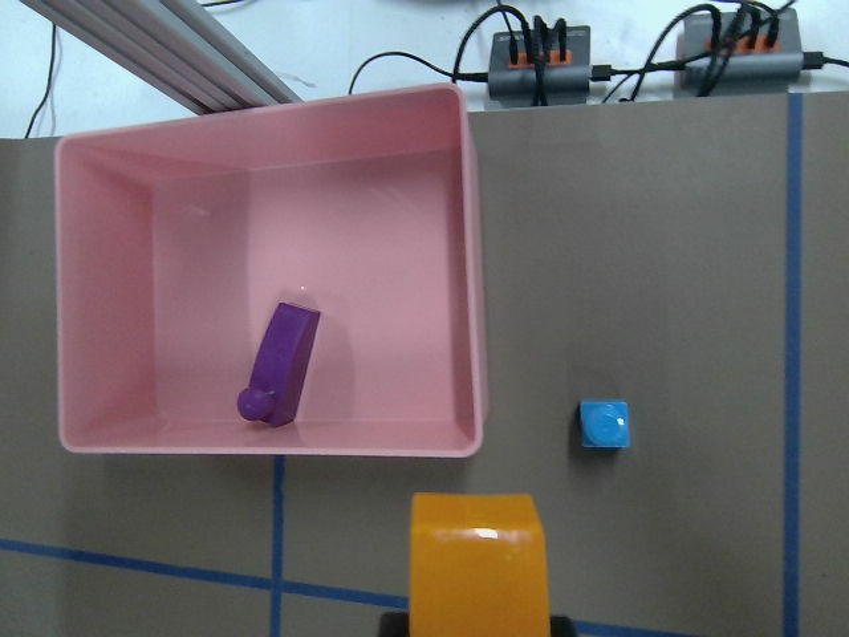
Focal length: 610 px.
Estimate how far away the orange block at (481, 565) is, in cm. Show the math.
Real size ~ 3.2 cm
Edge pixels: (410, 565), (545, 565)
Apparent size = 545 - 410 = 135 px
Distance from the camera = focal length * real size / apparent size = 610 * 3.2 / 135 = 14.5 cm
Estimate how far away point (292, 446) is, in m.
0.422
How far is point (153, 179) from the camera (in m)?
0.543
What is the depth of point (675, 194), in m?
0.458
